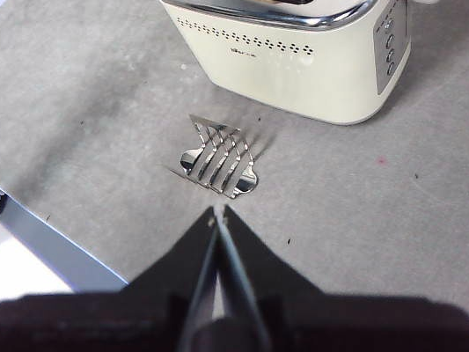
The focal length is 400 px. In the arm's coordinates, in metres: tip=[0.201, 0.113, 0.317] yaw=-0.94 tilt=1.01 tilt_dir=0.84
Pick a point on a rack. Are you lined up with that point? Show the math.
Rack: at (220, 157)
Spot straight below the gripper: below the picture
Offset right in the picture ~ -0.096 m
Offset up in the picture ~ 0.228 m
Picture right, in the arm's axes = (cos(yaw), sin(yaw)) = (cos(-0.94), sin(-0.94)) = (0.590, -0.808)
Picture up, in the arm's axes = (-sin(yaw), cos(yaw)) = (0.808, 0.590)
Move = offset right * picture right + offset up * picture up = -0.096 * (0.590, -0.808) + 0.228 * (0.808, 0.590) = (0.128, 0.212) m
New position = tip + move = (0.201, 0.113) + (0.128, 0.212) = (0.329, 0.325) m
Distance to move = sqrt(0.128**2 + 0.212**2) = 0.248 m
Lined up (within 0.02 m)? 0.248 >= 0.02, so no
